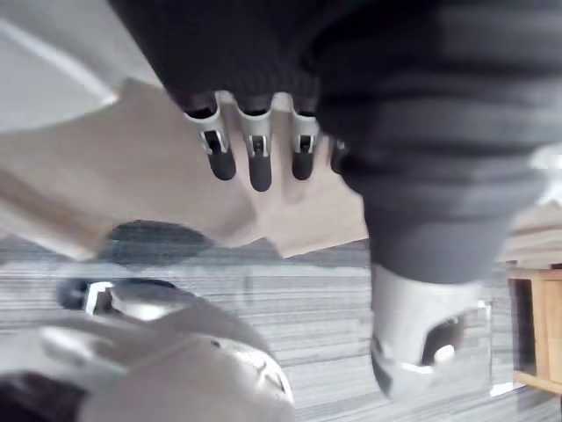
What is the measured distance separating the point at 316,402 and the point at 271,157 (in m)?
0.732

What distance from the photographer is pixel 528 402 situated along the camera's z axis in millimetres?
1098

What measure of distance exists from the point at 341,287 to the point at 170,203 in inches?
24.53

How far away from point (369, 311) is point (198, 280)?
1.649ft

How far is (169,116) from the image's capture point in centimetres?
14.2

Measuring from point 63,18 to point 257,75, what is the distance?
7.2cm

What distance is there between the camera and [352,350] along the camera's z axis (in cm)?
75.0

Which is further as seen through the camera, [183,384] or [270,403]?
[270,403]

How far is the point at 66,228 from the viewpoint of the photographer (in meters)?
0.235

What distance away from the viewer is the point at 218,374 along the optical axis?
0.149 m

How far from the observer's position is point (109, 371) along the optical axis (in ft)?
0.443

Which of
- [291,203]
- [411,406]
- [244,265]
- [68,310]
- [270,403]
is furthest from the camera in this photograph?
[411,406]

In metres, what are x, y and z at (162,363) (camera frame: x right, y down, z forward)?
(-0.069, 0.080, 0.146)

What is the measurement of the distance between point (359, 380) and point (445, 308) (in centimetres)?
82.7

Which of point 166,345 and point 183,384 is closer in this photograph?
point 183,384

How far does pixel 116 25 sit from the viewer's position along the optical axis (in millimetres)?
91

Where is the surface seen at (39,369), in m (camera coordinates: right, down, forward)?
(-0.127, 0.078, 0.134)

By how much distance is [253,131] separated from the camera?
0.132 m

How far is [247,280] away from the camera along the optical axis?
2.096 feet

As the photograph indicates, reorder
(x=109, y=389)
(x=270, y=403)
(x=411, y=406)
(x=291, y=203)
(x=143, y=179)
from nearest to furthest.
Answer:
(x=109, y=389) → (x=270, y=403) → (x=143, y=179) → (x=291, y=203) → (x=411, y=406)

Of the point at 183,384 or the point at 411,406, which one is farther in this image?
the point at 411,406

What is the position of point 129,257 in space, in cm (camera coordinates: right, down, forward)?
(-32.1, 7.9, 53.7)
